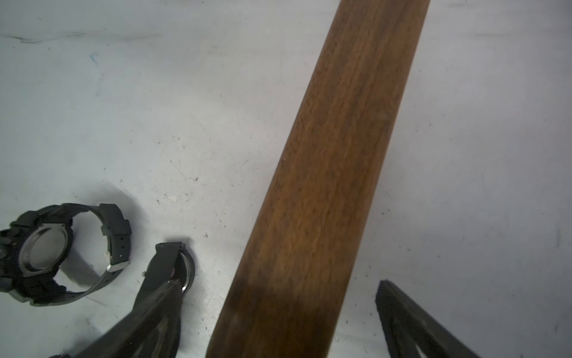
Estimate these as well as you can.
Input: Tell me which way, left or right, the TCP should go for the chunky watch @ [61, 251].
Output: Left.
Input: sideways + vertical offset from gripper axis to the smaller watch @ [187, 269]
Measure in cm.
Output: 7.6 cm left; 4.9 cm down.
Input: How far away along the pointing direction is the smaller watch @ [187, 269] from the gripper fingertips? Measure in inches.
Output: 2.1 in.
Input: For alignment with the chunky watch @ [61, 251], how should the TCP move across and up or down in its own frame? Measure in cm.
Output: 19.3 cm left; 4.5 cm down.
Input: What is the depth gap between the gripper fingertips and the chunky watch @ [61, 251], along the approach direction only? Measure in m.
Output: 0.068 m.
